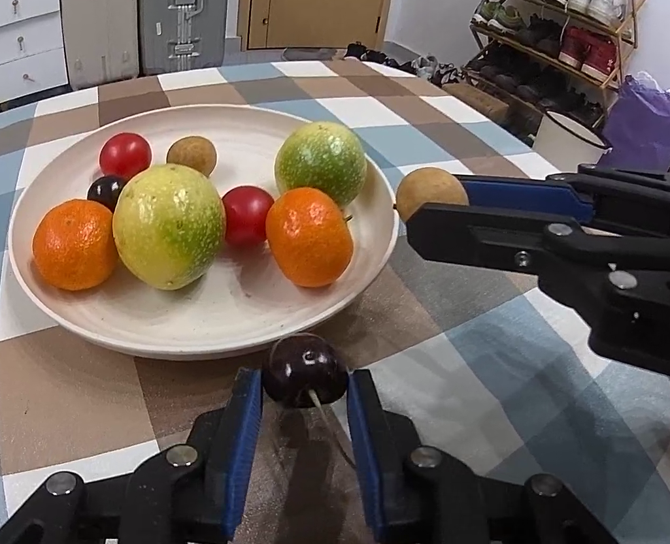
[INFO] the dark cherry seen at (302, 373) z distance from camera (cm): 12.8
[INFO] more distant: the cream plate seen at (198, 324) or the shoe rack seen at (556, 4): shoe rack
[INFO] depth to the surface at (571, 154) (cm): 123.3
